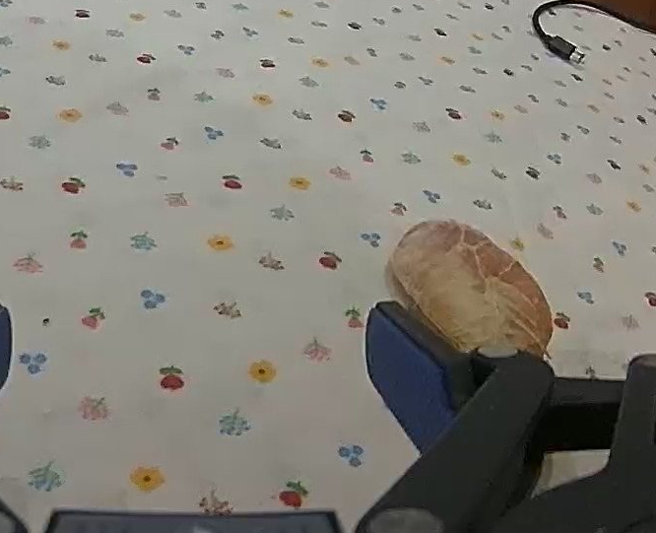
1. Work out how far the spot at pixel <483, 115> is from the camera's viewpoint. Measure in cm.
33.8 centimetres
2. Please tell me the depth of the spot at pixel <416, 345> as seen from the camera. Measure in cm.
12.7 centimetres
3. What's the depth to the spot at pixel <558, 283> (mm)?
270 millimetres
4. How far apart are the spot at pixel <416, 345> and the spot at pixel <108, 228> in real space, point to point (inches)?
5.1 inches
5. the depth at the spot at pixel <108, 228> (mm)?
222 millimetres
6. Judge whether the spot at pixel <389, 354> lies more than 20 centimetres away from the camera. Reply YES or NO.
NO
